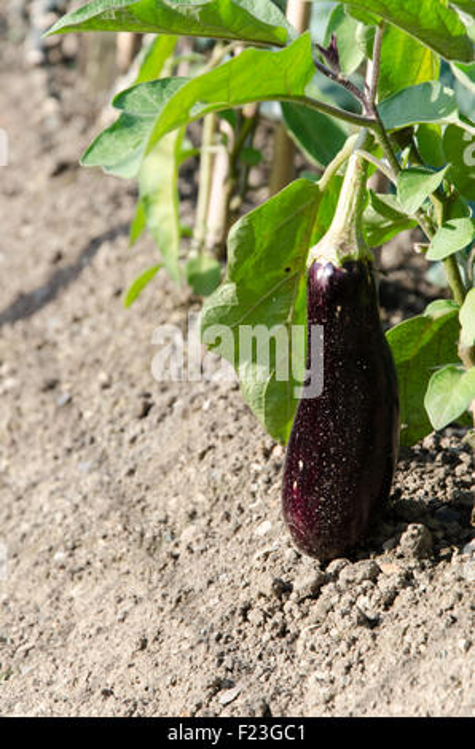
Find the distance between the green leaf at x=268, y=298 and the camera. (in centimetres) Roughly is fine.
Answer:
100 cm
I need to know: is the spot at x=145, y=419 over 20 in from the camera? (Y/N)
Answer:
Y
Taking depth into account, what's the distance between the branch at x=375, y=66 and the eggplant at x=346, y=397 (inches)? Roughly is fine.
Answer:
8 in
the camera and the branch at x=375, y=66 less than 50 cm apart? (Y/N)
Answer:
N
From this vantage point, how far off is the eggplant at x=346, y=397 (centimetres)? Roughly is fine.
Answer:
95 cm
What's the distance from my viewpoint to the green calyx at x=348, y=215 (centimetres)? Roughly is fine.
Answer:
92 cm
